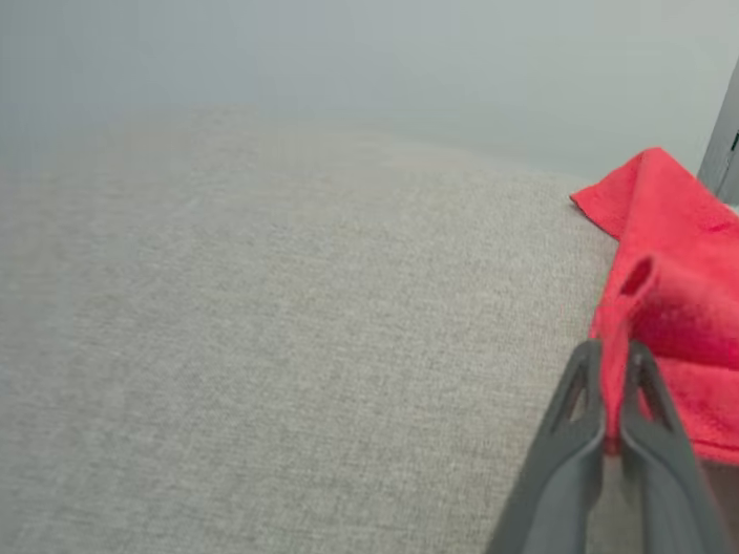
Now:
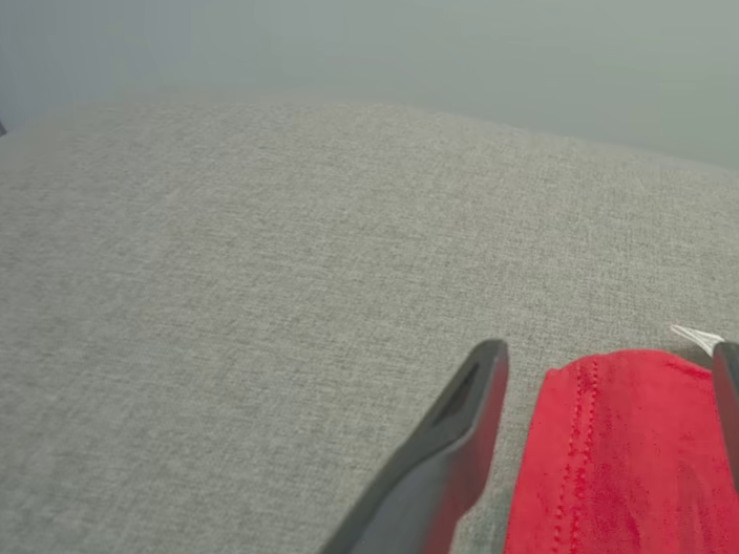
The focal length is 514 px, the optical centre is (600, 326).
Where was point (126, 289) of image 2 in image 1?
[165, 274]
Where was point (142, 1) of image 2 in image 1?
[123, 30]
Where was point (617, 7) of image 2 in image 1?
[571, 52]
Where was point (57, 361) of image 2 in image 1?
[114, 327]
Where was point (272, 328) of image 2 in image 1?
[292, 305]
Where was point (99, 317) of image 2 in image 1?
[145, 295]
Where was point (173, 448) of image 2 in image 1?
[222, 389]
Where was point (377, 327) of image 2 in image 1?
[377, 306]
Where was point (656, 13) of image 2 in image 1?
[605, 57]
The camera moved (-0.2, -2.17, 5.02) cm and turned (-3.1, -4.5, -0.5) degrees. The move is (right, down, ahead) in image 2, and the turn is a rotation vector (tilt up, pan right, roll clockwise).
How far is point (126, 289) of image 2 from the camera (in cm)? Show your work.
Match in image 1: (165, 274)
Lens distortion: too large to triangulate
Depth by eye ≈ 16.8 cm
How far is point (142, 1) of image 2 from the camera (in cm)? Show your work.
Match in image 1: (123, 30)
Lens distortion: too large to triangulate
Depth by eye ≈ 50.4 cm
